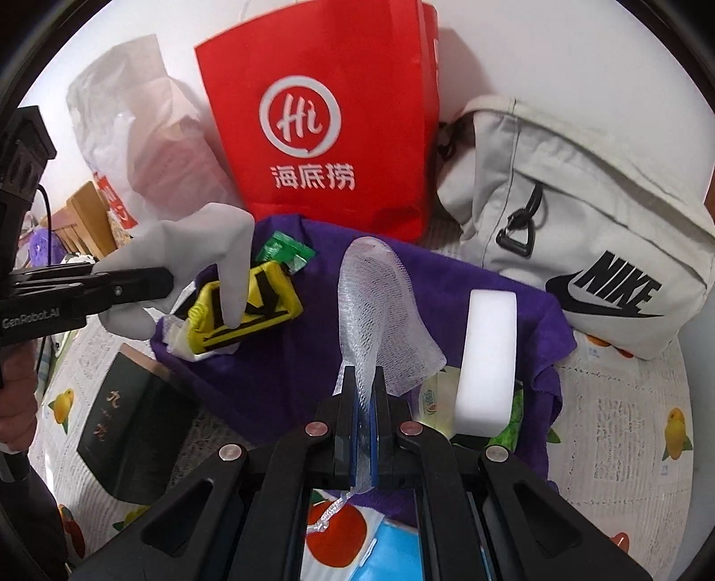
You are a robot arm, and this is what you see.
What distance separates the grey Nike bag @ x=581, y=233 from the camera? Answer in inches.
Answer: 6.2
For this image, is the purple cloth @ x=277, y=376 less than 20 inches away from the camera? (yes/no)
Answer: yes
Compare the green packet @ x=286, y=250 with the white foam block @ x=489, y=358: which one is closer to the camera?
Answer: white foam block
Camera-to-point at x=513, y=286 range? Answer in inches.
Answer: 8.6
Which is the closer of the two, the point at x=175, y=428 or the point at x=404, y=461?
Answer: point at x=404, y=461
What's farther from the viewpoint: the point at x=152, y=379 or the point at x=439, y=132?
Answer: point at x=439, y=132
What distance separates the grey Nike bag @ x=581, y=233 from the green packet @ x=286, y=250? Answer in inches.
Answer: 11.0
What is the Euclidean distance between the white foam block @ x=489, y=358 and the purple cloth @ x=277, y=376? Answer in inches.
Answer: 6.4
